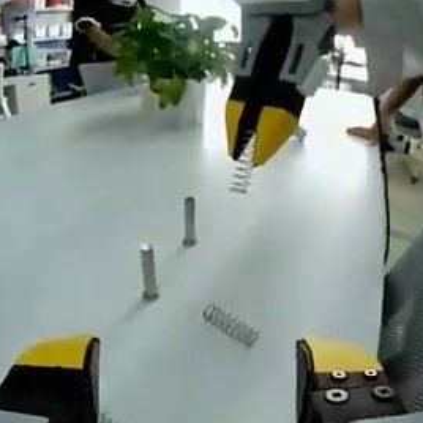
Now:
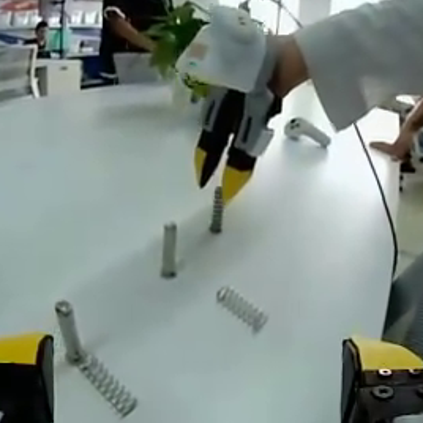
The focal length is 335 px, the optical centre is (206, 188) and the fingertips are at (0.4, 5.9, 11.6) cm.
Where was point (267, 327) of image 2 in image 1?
[258, 343]
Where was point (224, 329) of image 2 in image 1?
[214, 350]
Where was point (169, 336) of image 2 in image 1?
[158, 364]
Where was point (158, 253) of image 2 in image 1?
[139, 275]
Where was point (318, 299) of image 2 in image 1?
[310, 304]
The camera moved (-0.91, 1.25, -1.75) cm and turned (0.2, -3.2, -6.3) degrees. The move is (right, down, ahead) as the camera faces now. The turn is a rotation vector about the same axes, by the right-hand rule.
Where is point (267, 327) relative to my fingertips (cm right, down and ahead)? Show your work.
In image 1: (258, 343)
Lens distortion: too large to triangulate
Depth by eye ≈ 27.1 cm
Right of the camera ≈ 5.3 cm
Down from the camera ≈ 12.1 cm
Offset = (right, down, depth) - fingertips = (5.3, 12.1, 27.1) - (0.4, 5.9, 11.6) = (4.9, 6.2, 15.5) cm
Is that point where the fingertips would close? no
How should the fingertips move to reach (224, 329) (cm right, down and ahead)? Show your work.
In image 1: (214, 350)
Lens distortion: too large to triangulate
Depth by eye ≈ 26.7 cm
Right of the camera ≈ 1.5 cm
Down from the camera ≈ 12.0 cm
Offset = (right, down, depth) - fingertips = (1.5, 12.0, 26.7) - (0.4, 5.9, 11.6) = (1.1, 6.1, 15.1) cm
Is that point where the fingertips would close? no
